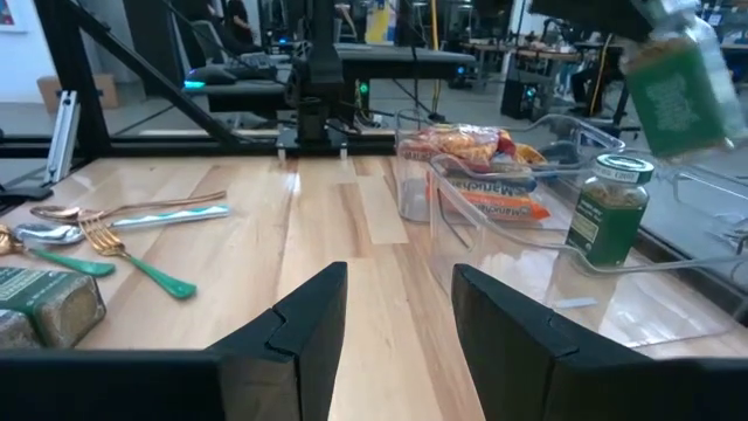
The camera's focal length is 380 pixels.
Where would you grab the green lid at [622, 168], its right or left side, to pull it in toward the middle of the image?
left
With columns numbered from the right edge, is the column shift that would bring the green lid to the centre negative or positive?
positive
